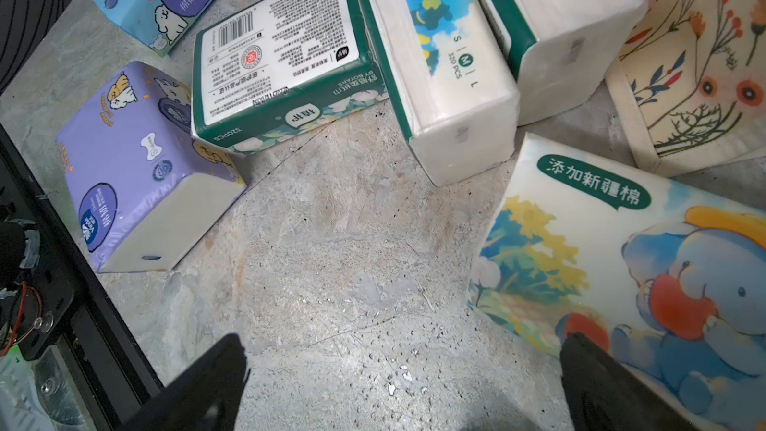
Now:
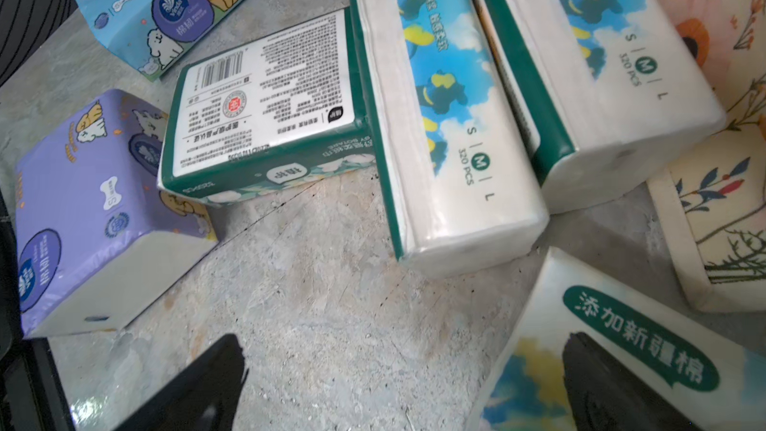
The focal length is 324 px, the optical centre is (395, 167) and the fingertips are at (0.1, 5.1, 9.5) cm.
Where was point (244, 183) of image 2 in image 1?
[266, 128]
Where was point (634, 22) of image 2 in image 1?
out of view
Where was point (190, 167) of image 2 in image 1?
[220, 115]
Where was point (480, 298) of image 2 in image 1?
[476, 198]
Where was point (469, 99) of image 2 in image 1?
[453, 15]
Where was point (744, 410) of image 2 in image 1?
[667, 215]
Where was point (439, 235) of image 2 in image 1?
[438, 118]
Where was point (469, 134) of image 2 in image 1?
[456, 41]
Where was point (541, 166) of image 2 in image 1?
[514, 64]
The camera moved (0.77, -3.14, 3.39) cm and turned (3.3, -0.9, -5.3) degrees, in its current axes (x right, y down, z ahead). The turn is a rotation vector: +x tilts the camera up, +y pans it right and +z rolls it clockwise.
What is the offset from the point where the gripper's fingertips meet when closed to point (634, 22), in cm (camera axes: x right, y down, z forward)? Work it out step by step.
In image 1: out of view, so can't triangulate
Depth ~ 11.8 cm
Right of the camera ~ 8.7 cm
Down from the camera ~ -4.9 cm
From the fingertips = (right, down, depth) - fingertips = (8.7, -4.9, 11.8) - (0.1, 5.1, 9.5) = (8.6, -10.0, 2.3) cm
Between the fingers? no
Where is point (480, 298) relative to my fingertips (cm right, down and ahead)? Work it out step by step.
In image 1: (476, 198)
Lens distortion: small, but non-square pixels can throw off triangulation
Depth ~ 18.0 cm
Right of the camera ~ 4.7 cm
Down from the camera ~ 6.8 cm
From the fingertips = (right, down, depth) - fingertips = (4.7, 6.8, 18.0) - (0.1, 5.1, 9.5) = (4.6, 1.7, 8.5) cm
Between the fingers? no
